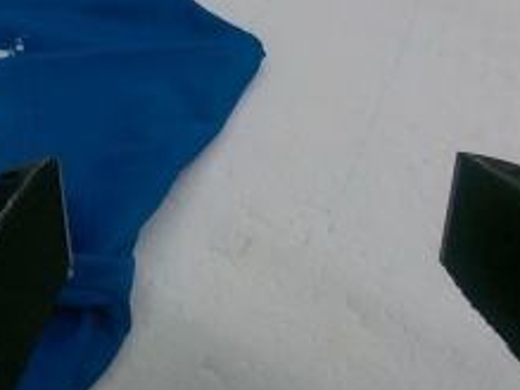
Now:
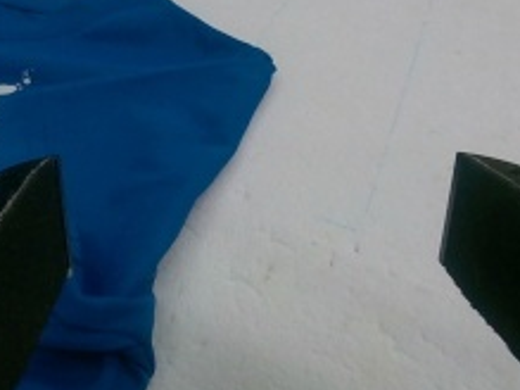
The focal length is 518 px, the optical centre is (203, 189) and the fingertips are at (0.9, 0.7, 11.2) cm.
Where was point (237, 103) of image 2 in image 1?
[225, 84]
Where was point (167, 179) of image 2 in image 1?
[152, 152]
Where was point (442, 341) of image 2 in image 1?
[404, 318]
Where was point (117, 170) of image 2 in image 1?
[104, 139]
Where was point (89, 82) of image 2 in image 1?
[81, 52]
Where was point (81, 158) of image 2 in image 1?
[70, 126]
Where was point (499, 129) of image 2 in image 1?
[474, 128]
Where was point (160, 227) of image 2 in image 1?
[143, 196]
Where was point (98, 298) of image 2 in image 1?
[80, 255]
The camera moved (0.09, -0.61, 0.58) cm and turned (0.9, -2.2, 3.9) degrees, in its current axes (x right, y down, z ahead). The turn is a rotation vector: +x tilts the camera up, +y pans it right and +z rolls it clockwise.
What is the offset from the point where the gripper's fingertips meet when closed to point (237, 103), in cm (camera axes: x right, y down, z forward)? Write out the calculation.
Match in image 1: (225, 84)
Lens distortion: small
With the camera's turn undone = (225, 84) rotated by (-0.9, 2.2, -3.9) degrees = (238, 90)
Shift in y = 90 - 103 = -13 px
Pixels from centre = 90 - 189 = -99 px
Depth = (focal length * move down - pixels from centre * move ahead) / shift = (518 * (-0.61) - (-99) * 0.58) / (-13) = (-315.98 - (-57.42)) / (-13) = -258.56 / (-13) = 19.9 cm
Right of the camera = (x - centre x) * depth / focal length = (237 - 203) * 19.9 / 518 = 1.3 cm
Down from the camera = (y - centre y) * depth / focal length = (103 - 189) * 19.9 / 518 = -3.3 cm
Offset = (right, down, depth) - fingertips = (1.3, -3.3, 19.9) - (0.9, 0.7, 11.2) = (0.4, -4.0, 8.7) cm
Between the fingers? no
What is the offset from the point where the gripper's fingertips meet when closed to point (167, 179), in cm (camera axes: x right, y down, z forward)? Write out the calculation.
Match in image 1: (152, 152)
Lens distortion: small
With the camera's turn undone = (152, 152) rotated by (-0.9, 2.2, -3.9) degrees = (170, 163)
Shift in y = 163 - 179 = -16 px
Pixels from centre = 163 - 189 = -26 px
Depth = (focal length * move down - pixels from centre * move ahead) / shift = (518 * (-0.61) - (-26) * 0.58) / (-16) = (-315.98 - (-15.08)) / (-16) = -300.9 / (-16) = 18.8 cm
Right of the camera = (x - centre x) * depth / focal length = (167 - 203) * 18.8 / 518 = -1.3 cm
Down from the camera = (y - centre y) * depth / focal length = (179 - 189) * 18.8 / 518 = -0.4 cm
Offset = (right, down, depth) - fingertips = (-1.3, -0.4, 18.8) - (0.9, 0.7, 11.2) = (-2.2, -1.1, 7.6) cm
Between the fingers? no
